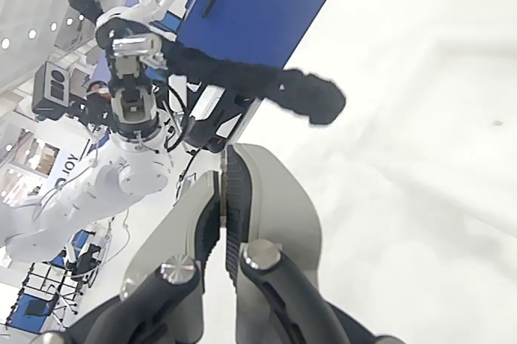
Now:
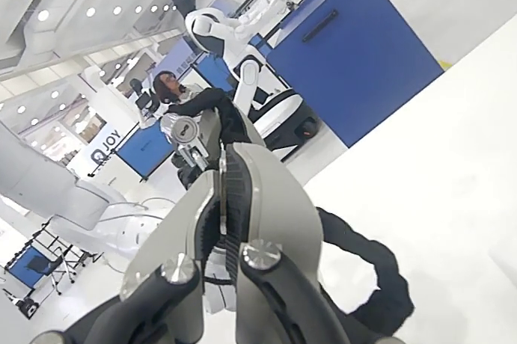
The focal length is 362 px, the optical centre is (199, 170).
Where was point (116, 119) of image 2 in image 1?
[67, 142]
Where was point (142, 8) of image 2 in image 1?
[57, 24]
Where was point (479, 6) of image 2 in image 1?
out of view
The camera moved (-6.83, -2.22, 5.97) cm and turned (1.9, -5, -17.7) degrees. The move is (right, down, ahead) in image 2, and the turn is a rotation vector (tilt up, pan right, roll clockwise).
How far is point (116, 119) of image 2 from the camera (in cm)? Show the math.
Same point in image 1: (67, 142)
Lens distortion: small
Without the rotation = (67, 142) rotated by (-1.9, 5, 17.7) degrees = (114, 122)
Shift in y = 122 - 119 = 3 px, too small to triangulate
Depth ~ 553.0 cm
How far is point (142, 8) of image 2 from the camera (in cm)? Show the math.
Same point in image 1: (57, 24)
Lens distortion: small
Without the rotation = (57, 24) rotated by (-1.9, 5, 17.7) degrees = (140, 11)
Shift in y = 11 - 8 = 3 px, too small to triangulate
Depth ~ 613.0 cm
